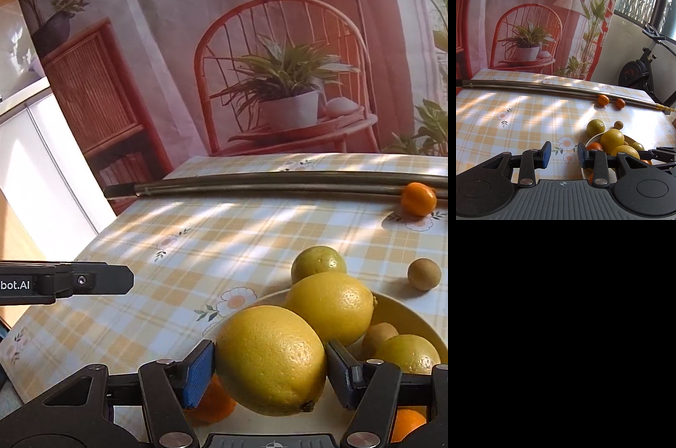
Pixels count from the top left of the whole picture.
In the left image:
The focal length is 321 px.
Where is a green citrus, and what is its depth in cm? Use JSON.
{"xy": [318, 264], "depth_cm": 25.5}
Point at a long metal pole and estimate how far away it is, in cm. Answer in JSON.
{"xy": [327, 181], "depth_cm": 38.7}
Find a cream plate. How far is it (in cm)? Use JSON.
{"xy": [406, 310], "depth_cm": 20.8}
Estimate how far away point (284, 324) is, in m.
0.12
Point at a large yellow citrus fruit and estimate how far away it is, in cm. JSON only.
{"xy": [272, 366], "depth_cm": 10.8}
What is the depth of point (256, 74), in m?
0.61
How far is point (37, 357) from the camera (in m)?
0.32
